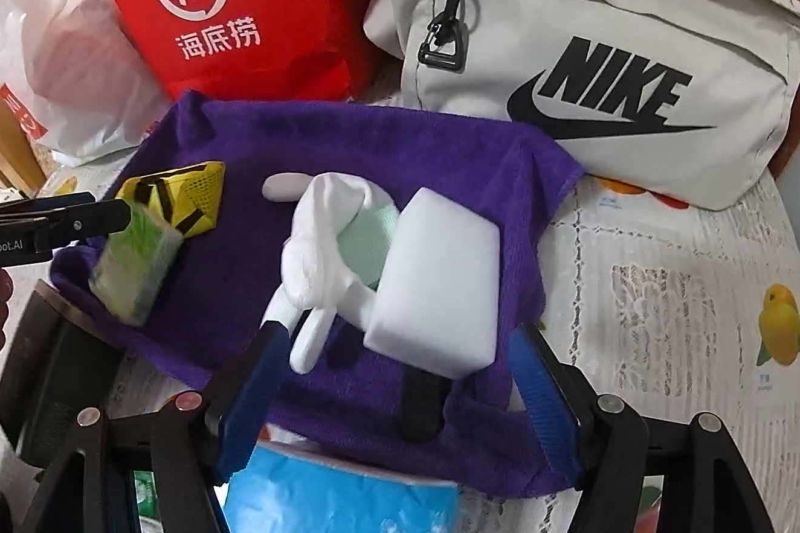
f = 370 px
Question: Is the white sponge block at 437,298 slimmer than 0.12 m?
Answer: yep

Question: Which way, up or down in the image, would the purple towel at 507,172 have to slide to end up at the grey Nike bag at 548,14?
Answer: up

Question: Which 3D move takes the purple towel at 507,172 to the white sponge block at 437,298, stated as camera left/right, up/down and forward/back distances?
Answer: left 0.048 m, down 0.063 m, back 0.059 m

